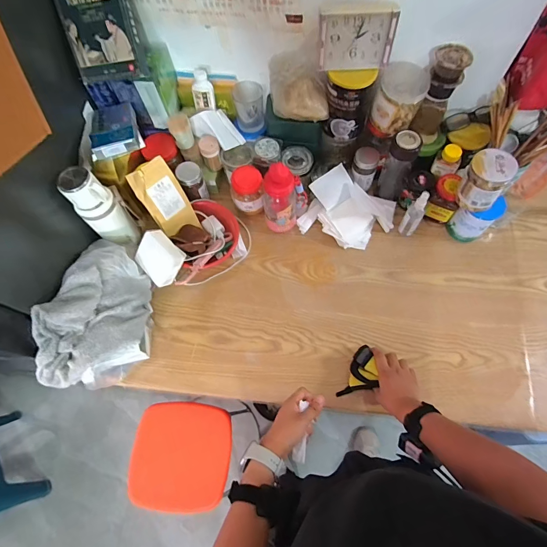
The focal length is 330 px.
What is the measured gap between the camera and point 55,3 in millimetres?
657

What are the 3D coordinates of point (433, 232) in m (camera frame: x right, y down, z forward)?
(0.416, -0.105, 0.849)

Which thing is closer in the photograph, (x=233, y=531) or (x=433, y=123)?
(x=233, y=531)

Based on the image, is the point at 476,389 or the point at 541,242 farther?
the point at 541,242

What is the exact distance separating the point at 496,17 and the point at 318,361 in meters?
0.79

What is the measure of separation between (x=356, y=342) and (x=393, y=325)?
9.7cm

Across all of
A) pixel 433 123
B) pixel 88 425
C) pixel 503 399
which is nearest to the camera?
pixel 503 399

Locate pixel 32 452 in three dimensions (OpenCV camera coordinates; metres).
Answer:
(-0.960, 0.720, 1.323)

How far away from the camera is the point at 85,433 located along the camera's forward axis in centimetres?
134.1

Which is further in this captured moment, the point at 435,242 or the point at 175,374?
the point at 435,242

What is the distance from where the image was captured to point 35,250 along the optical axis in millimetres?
715

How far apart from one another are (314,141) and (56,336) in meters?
0.71

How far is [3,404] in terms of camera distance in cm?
144.6

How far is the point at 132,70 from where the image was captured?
26.71 inches

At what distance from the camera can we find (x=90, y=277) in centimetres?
69.2

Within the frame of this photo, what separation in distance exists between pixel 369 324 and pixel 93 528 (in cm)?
132.1

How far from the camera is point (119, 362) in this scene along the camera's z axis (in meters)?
0.67

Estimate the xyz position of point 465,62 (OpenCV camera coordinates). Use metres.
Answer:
(0.371, -0.403, 0.645)

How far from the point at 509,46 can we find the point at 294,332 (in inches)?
28.87

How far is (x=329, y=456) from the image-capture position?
4.211ft

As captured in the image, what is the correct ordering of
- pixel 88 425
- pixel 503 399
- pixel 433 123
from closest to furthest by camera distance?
pixel 503 399
pixel 433 123
pixel 88 425

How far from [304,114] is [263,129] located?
15.0 cm

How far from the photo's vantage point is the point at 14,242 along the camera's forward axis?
0.67m
